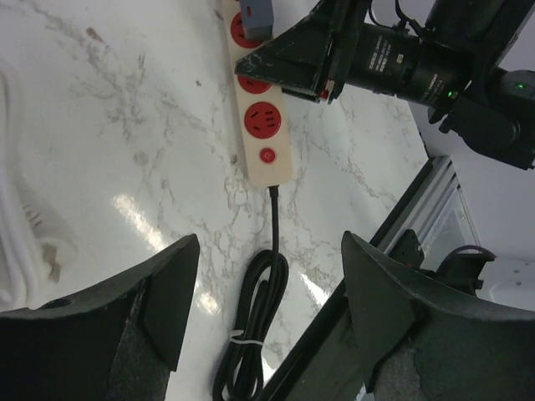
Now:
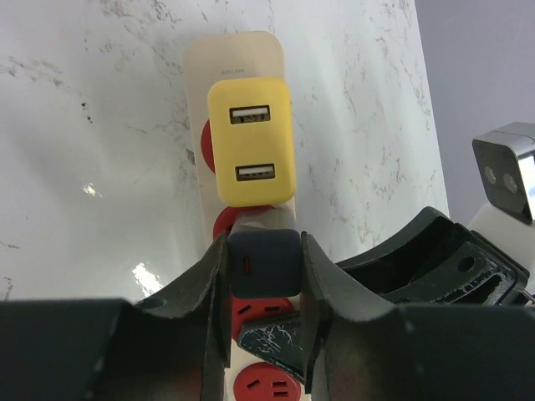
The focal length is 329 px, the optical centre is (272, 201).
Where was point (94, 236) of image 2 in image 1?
[175, 41]
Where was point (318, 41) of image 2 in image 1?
out of view
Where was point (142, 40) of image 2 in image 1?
out of view
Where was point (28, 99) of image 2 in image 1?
out of view
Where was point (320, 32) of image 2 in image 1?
out of view
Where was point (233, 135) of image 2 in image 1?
out of view
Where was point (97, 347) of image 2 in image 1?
on the gripper
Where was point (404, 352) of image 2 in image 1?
on the gripper
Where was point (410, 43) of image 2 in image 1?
out of view
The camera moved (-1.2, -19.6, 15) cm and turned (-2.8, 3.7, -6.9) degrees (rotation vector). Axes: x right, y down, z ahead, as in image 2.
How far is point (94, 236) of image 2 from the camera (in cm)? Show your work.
In image 1: (175, 41)
Lens distortion: small
With the camera's turn undone = (175, 41) rotated by (2.8, -3.7, 6.9) degrees = (171, 5)
Shift in y = 5 - 236 = -231 px
Pixels from centre = 5 - 201 = -196 px
Depth = (focal length * move down - pixels from centre * move ahead) / shift = (329 * (-19.6) - (-196) * 15) / (-231) = (-6448.4 - (-2940)) / (-231) = -3508.4 / (-231) = 15.2 cm
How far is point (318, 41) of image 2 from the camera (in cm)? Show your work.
In image 1: out of view, so can't triangulate
Depth ~ 22.9 cm
